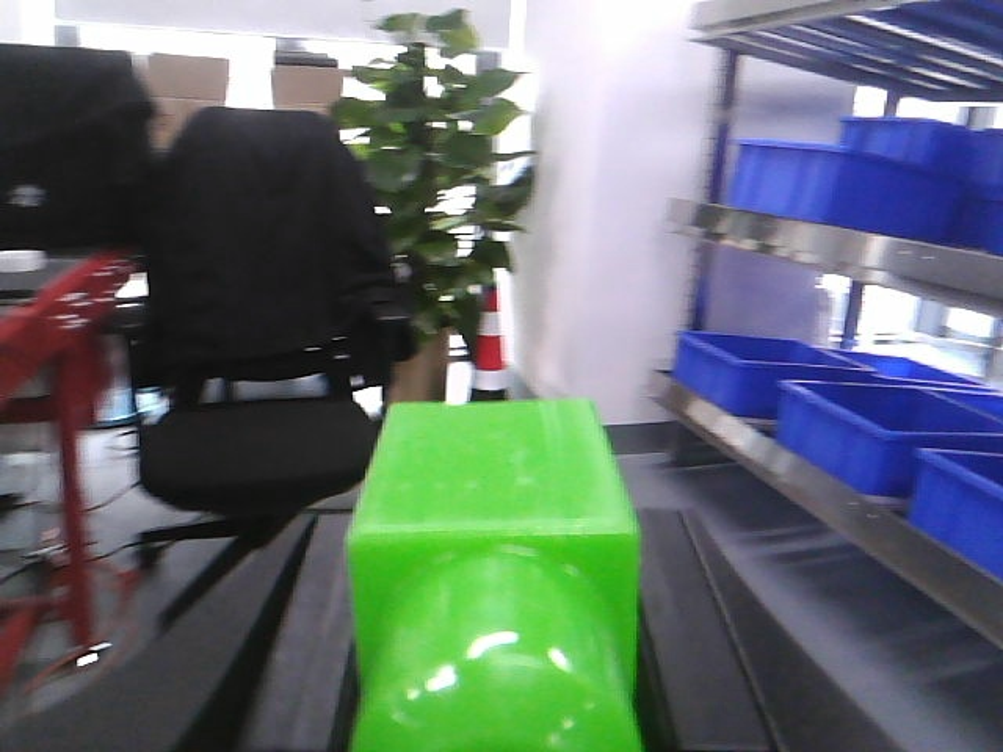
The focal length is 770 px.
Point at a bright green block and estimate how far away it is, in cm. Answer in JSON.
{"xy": [489, 470], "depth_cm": 9.1}
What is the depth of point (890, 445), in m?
1.583
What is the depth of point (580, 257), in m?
2.396
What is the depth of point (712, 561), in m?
0.097
